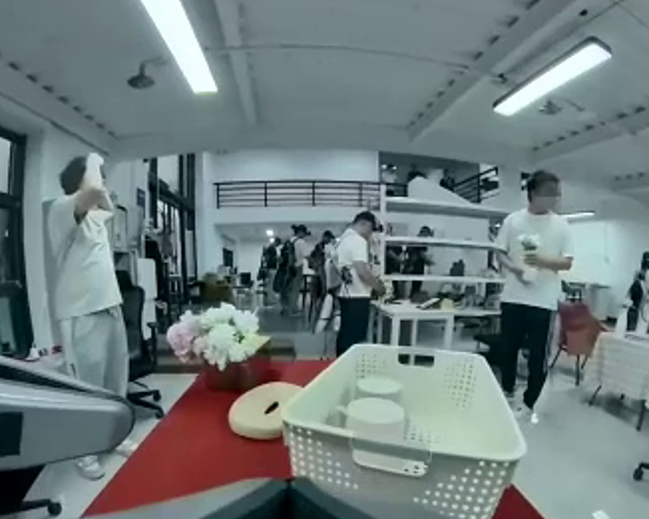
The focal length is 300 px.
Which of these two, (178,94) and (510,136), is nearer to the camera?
(178,94)

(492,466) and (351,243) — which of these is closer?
(492,466)

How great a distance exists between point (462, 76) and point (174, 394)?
3905mm

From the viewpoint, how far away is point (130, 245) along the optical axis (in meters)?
3.251

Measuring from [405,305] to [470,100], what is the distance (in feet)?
7.253

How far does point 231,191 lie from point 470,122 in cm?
404.4

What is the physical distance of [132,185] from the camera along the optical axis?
13.502 feet

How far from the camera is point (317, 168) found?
5760mm

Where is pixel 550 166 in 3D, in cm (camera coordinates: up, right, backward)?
(145.7, 315.3, -384.8)

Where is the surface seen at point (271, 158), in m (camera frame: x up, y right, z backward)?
(1.936, -0.962, -5.711)

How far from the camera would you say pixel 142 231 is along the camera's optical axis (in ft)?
11.969

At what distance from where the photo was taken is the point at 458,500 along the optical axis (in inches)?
8.78

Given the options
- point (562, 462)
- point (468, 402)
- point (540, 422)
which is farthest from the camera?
point (540, 422)

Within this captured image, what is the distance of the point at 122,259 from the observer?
3.050 meters

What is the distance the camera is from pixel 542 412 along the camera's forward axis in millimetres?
2044

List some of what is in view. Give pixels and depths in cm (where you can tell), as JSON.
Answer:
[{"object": "person", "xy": [84, 309], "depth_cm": 126.7}, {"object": "tan ring", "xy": [261, 410]}, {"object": "white basket", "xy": [432, 442]}, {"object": "bench", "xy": [168, 456], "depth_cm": 38.3}]

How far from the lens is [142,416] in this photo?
1816mm

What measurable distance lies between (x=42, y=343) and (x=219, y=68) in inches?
121.73
